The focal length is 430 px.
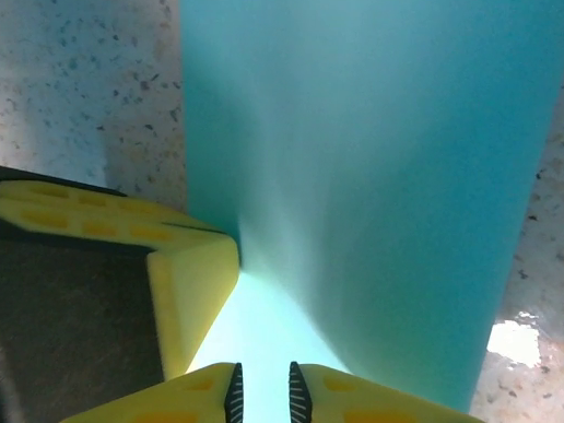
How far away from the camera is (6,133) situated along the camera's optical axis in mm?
157

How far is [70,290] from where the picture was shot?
81 millimetres

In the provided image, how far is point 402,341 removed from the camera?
113 millimetres

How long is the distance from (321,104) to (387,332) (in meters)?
0.06

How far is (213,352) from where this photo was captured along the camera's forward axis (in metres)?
0.15

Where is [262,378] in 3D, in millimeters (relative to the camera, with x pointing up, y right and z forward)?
(-56, -6, 140)

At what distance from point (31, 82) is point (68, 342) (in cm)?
10.1

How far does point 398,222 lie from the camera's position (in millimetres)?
103

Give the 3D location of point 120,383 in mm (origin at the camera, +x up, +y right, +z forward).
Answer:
(-39, -36, 93)

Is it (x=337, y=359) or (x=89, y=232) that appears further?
(x=337, y=359)

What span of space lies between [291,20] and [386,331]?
81mm

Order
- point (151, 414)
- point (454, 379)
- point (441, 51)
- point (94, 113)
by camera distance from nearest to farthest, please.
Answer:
point (151, 414) → point (441, 51) → point (454, 379) → point (94, 113)

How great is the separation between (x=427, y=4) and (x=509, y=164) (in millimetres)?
36

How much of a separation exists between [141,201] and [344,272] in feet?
0.21

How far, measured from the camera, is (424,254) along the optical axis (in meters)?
0.10

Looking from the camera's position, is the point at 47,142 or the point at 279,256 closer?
the point at 279,256

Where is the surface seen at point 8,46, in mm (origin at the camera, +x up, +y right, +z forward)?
(56, -93, 142)

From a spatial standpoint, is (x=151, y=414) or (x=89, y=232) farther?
(x=89, y=232)

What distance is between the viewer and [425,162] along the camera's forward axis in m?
0.10

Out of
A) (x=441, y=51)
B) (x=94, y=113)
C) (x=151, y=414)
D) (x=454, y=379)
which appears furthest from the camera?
(x=94, y=113)

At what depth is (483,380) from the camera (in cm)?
10.7

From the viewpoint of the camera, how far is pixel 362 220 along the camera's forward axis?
107 millimetres

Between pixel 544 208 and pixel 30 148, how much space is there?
16.2 cm
